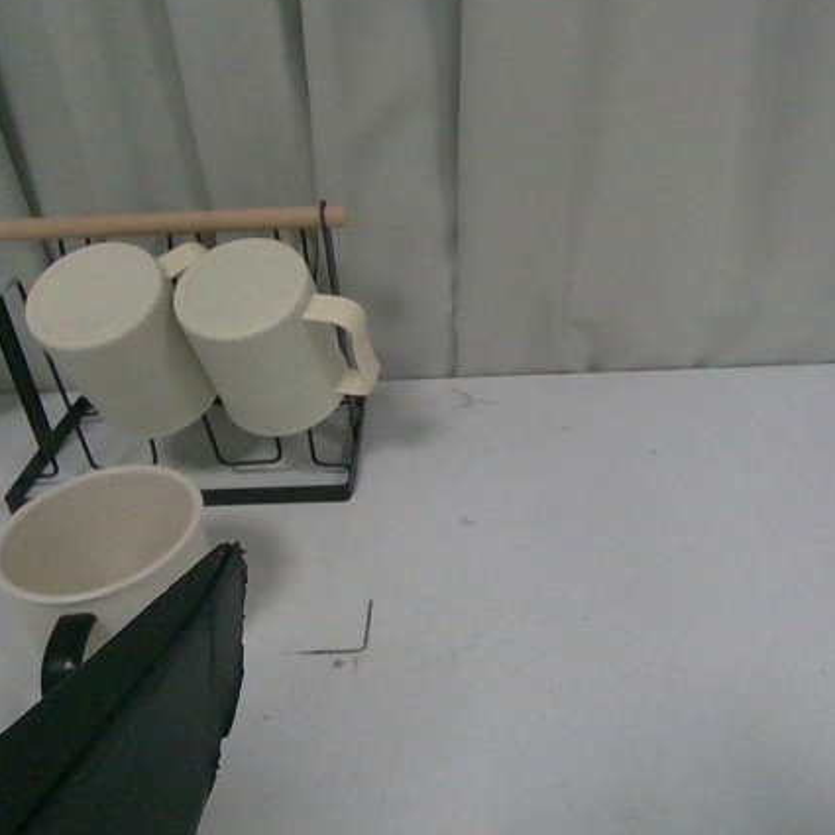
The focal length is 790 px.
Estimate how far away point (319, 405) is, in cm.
47.7
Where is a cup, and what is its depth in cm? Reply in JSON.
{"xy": [256, 319], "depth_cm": 41.2}
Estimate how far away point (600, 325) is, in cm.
61.6
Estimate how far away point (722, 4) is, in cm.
47.7
